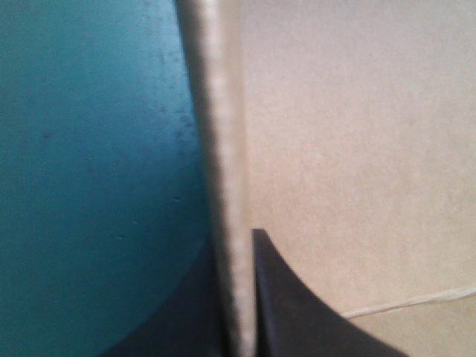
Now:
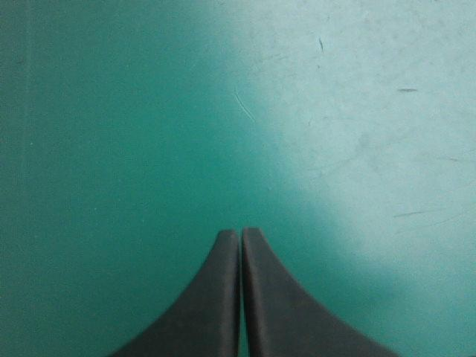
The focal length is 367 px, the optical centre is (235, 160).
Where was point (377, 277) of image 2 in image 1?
out of view
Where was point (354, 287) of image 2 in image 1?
out of view
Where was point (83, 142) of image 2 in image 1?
out of view
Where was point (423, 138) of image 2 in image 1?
out of view
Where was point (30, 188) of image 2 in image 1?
out of view
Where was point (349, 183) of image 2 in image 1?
out of view
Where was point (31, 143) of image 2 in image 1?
out of view
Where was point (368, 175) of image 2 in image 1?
out of view
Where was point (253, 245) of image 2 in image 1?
on the gripper
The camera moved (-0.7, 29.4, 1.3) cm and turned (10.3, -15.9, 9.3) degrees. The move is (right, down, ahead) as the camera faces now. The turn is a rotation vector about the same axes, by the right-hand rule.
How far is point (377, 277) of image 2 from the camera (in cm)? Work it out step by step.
In image 1: out of view, so can't triangulate
Estimated depth: about 18.4 cm
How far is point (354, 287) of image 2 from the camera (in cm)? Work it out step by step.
In image 1: out of view, so can't triangulate
Estimated depth: about 18.6 cm
